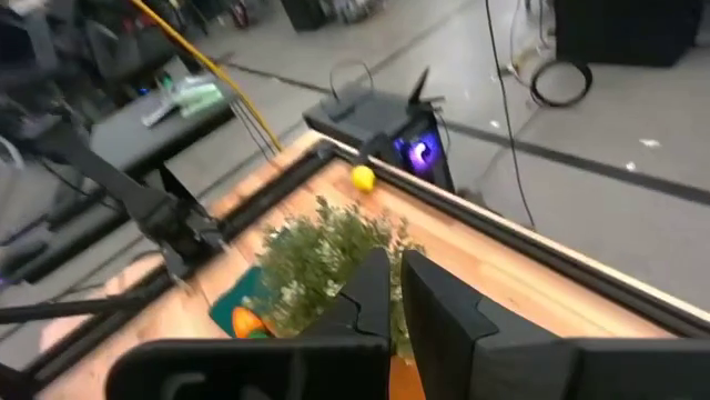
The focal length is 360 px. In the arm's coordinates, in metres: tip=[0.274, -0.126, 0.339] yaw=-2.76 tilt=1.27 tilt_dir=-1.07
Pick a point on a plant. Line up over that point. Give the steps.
Plant: pixel (316, 249)
Going straight down, the gripper lands: below the image
Offset right in the image ≈ -0.097 m
Offset up in the image ≈ 0.154 m
Image right, in the arm's axes = (cos(yaw), sin(yaw)) = (cos(-2.76), sin(-2.76)) = (-0.928, -0.372)
Image up, in the arm's axes = (-sin(yaw), cos(yaw)) = (0.372, -0.928)
Move = offset right × image right + offset up × image up = -0.097 × (-0.928, -0.372) + 0.154 × (0.372, -0.928) = (0.147, -0.107) m
Target = tip + move = (0.274, -0.126) + (0.147, -0.107) = (0.421, -0.233) m
Length of the move = √(0.147² + (-0.107)²) = 0.182 m
Lined up to begin with (within 0.02 m)? 0.182 ≥ 0.02, so no
